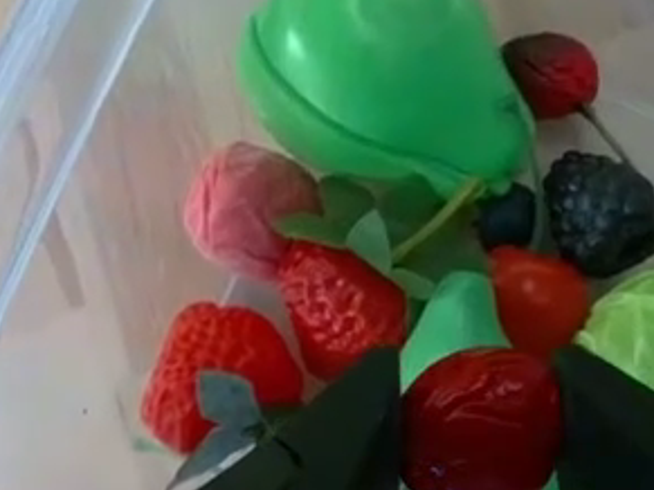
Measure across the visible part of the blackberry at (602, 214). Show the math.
True size ~ 2.5 cm
Edges: (553, 165), (645, 257)
Size in pixels = sqrt((645 - 553)**2 + (257 - 165)**2) = 130 px
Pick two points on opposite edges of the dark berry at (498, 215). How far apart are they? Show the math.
True size ~ 1.1 cm
Edges: (477, 215), (533, 215)
Size in pixels = 533 - 477 = 56 px
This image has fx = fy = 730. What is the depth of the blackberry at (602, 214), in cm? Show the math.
Distance from the camera = focal length * true size / size in pixels = 730 * 2.5 / 130 = 14.0 cm
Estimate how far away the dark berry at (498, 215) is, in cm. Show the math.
Distance from the camera = focal length * true size / size in pixels = 730 * 1.1 / 56 = 14.3 cm
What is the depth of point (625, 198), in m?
0.14
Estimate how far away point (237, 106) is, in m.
0.18
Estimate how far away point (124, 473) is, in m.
0.17
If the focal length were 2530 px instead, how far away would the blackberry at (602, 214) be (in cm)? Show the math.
Distance from the camera = focal length * true size / size in pixels = 2530 * 2.5 / 130 = 48.7 cm
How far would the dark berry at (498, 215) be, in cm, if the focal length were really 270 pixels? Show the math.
Distance from the camera = focal length * true size / size in pixels = 270 * 1.1 / 56 = 5.3 cm
